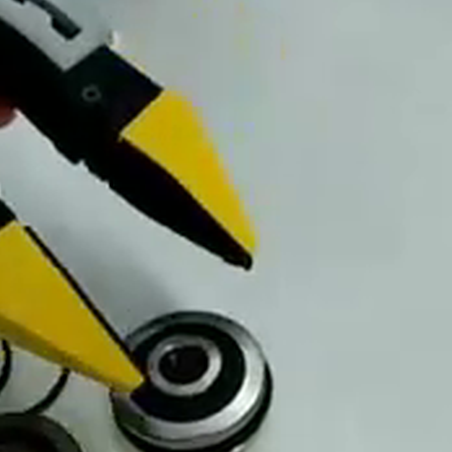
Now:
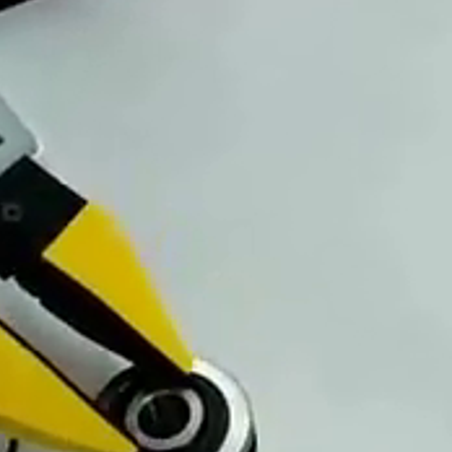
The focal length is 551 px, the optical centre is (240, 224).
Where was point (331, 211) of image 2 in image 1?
[378, 184]
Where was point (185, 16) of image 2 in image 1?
out of view
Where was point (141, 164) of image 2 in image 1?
hidden
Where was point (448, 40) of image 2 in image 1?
out of view
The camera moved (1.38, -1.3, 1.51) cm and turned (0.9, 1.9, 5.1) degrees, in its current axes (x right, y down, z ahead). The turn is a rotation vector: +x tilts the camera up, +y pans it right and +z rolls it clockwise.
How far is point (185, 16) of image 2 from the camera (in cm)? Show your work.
Same point in image 1: out of view, so can't triangulate
Depth ≈ 41.7 cm
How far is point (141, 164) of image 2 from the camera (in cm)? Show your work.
Same point in image 1: hidden, so can't triangulate
Depth ≈ 25.2 cm
